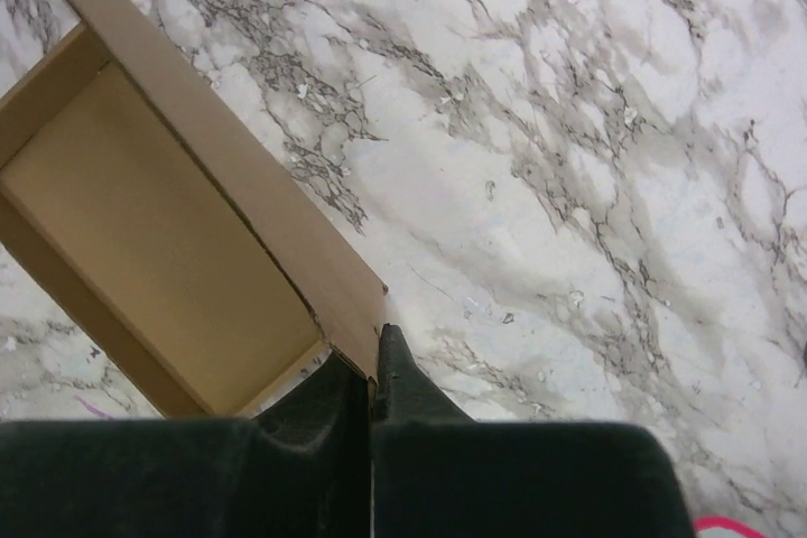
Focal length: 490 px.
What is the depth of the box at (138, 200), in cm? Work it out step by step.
True size ≈ 20.9 cm
Opposite edges: (25, 76), (295, 373)
Apparent size = √((295 - 25)² + (373 - 76)²) = 401 px
Distance = focal length × true size / apparent size = 490 × 20.9 / 401 = 25.5 cm
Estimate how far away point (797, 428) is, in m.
0.310
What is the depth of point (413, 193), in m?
0.294
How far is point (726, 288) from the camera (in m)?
0.309
